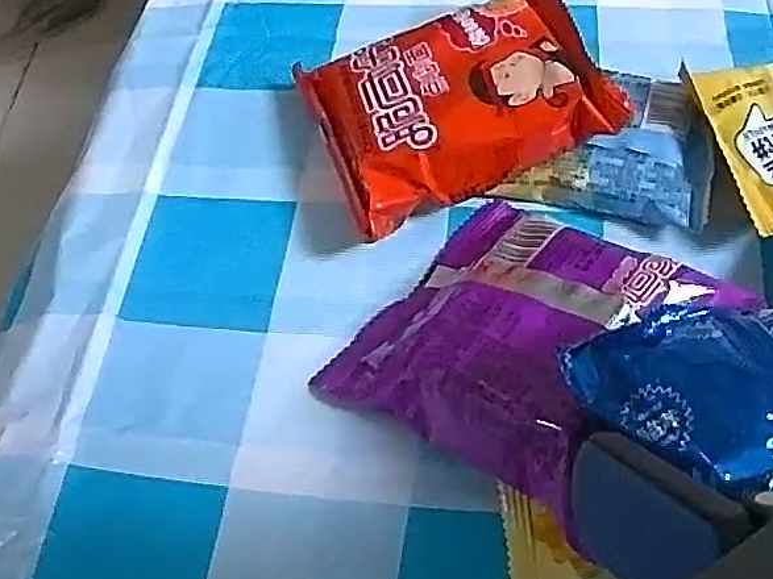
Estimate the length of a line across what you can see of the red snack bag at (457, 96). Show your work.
Physical size ≈ 9.3 cm
Opposite edges: (331, 154), (580, 41)
Apparent size = √((580 − 331)² + (154 − 41)²) = 273 px
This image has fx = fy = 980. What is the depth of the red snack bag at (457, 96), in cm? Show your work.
Depth = focal length × physical size ÷ apparent size = 980 × 9.3 ÷ 273 = 33.4 cm
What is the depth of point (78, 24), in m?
0.871
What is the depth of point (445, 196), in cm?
31.7
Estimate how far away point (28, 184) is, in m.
0.762
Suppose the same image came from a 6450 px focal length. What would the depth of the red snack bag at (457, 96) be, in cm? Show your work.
Depth = focal length × physical size ÷ apparent size = 6450 × 9.3 ÷ 273 = 219.7 cm
